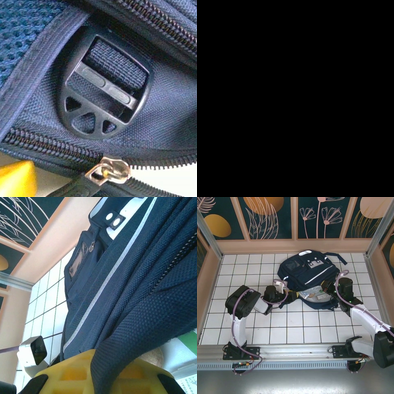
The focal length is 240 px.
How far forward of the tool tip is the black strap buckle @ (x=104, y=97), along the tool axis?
0.009m
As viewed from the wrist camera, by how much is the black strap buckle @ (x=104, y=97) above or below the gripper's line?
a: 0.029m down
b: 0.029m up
b: 0.029m up
